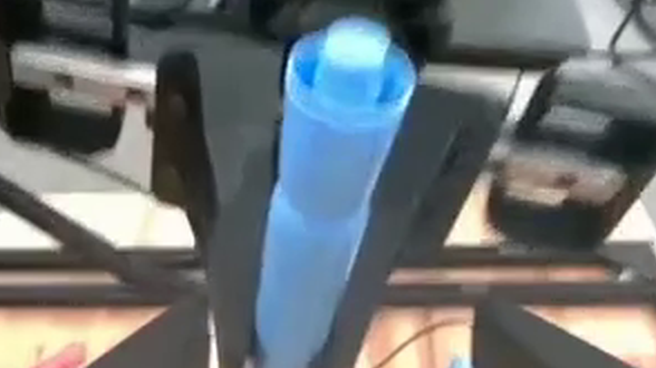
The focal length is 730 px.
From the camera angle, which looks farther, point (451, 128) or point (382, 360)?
point (382, 360)

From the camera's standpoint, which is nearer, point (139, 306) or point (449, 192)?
point (449, 192)

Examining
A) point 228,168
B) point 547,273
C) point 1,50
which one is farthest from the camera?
point 547,273

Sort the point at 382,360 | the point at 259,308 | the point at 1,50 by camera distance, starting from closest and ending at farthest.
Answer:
the point at 259,308
the point at 1,50
the point at 382,360

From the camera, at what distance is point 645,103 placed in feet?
0.615

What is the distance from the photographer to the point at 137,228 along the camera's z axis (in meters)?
0.833

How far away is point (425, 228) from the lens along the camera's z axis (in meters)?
0.202

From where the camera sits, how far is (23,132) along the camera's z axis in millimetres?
203

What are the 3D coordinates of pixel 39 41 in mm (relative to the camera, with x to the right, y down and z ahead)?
(-78, -38, 190)

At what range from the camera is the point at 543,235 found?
222 mm

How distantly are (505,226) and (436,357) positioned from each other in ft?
1.650

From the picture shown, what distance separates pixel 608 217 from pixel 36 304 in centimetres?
66.2

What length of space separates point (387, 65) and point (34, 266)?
74.8cm

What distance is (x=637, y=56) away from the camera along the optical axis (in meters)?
2.973

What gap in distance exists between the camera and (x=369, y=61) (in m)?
0.100

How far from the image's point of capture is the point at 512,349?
3.60 inches

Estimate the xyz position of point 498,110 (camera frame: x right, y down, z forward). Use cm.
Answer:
(4.1, -1.8, 17.8)

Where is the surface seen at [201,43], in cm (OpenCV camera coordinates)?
(-3.0, -3.3, 17.1)

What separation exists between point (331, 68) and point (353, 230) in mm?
33

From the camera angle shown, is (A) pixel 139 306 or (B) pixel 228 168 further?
(A) pixel 139 306

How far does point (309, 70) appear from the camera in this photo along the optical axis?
0.104m

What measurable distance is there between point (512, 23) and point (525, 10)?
0.049 metres

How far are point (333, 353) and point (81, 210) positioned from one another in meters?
0.781
